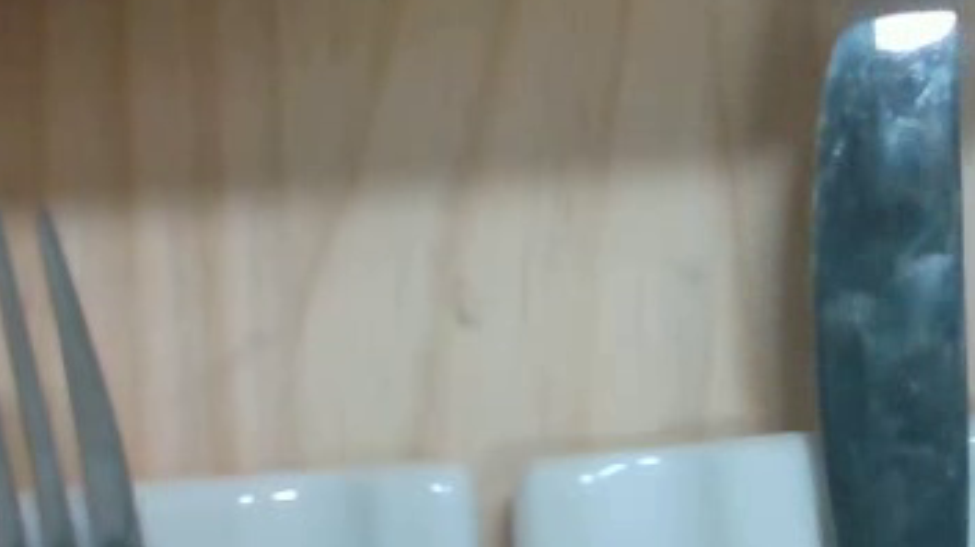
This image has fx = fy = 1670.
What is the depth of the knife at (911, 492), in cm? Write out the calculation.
Actual size ≈ 1.8 cm
Opposite edges: (825, 494), (966, 491)
Apparent size = √((966 − 825)² + (494 − 491)²) = 141 px
Depth = focal length × actual size / apparent size = 1670 × 1.8 / 141 = 21.3 cm
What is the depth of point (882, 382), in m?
0.223
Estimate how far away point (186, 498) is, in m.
0.224
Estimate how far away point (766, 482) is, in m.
0.222
